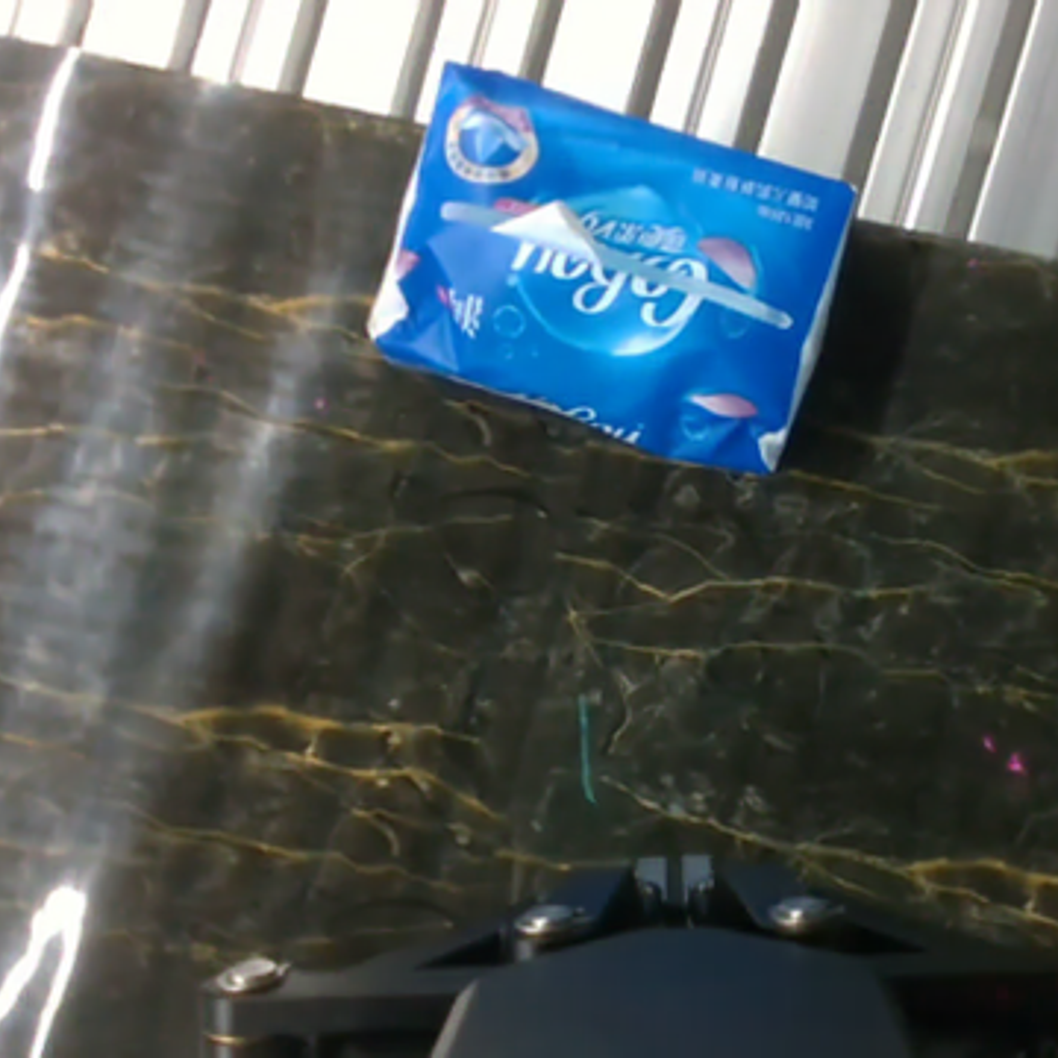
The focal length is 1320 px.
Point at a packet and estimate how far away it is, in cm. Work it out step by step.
Pixel: (609, 277)
Endpoints: (403, 208), (818, 340)
Apparent size = √((818 - 403)² + (340 - 208)²) = 435 px
Physical size ≈ 13.7 cm
Distance = focal length · physical size / apparent size = 1320 · 13.7 / 435 = 41.6 cm
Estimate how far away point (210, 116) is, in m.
0.47
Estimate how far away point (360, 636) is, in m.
0.47
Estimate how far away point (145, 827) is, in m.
0.46
